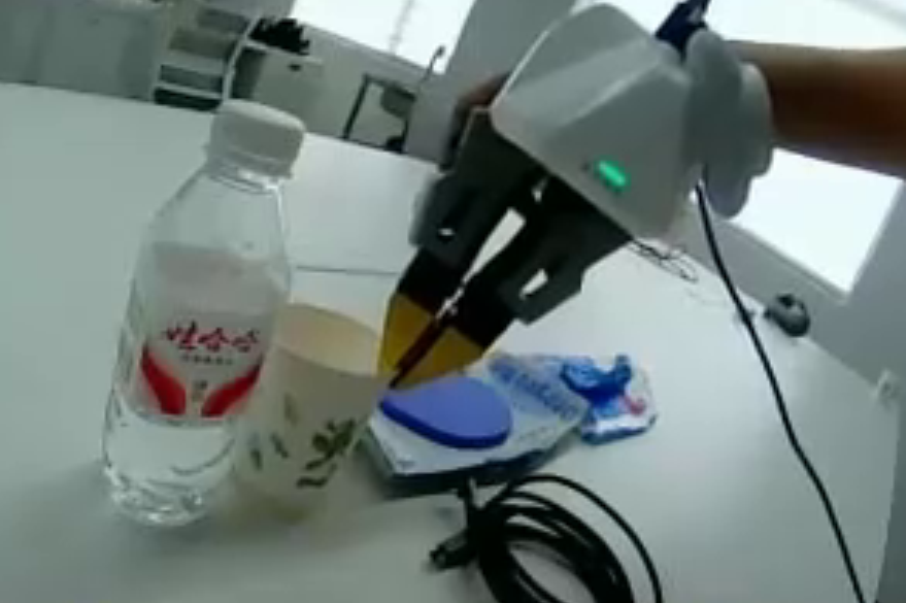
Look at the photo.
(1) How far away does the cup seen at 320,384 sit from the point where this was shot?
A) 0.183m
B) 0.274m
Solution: B
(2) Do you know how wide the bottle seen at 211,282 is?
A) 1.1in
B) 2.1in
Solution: B
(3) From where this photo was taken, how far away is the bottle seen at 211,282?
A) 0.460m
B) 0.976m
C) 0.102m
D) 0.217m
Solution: D
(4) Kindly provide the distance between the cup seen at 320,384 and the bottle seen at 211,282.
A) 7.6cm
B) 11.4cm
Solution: A
